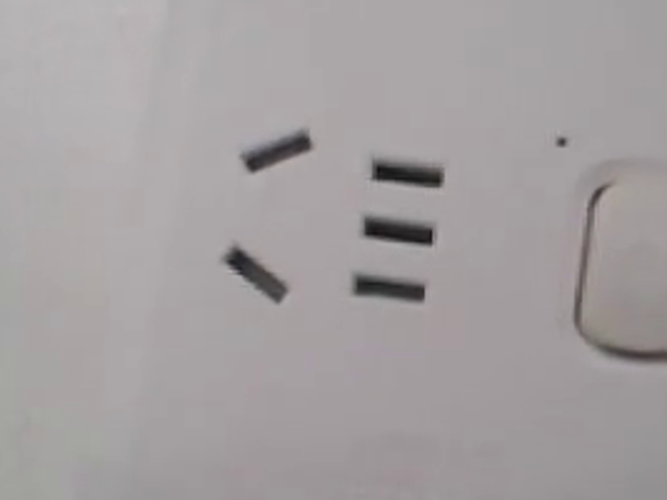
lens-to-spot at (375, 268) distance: 0.13 m.
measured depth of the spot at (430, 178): 0.13 m.
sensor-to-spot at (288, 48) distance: 0.13 m.
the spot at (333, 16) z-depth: 0.13 m.
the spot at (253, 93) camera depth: 0.13 m.
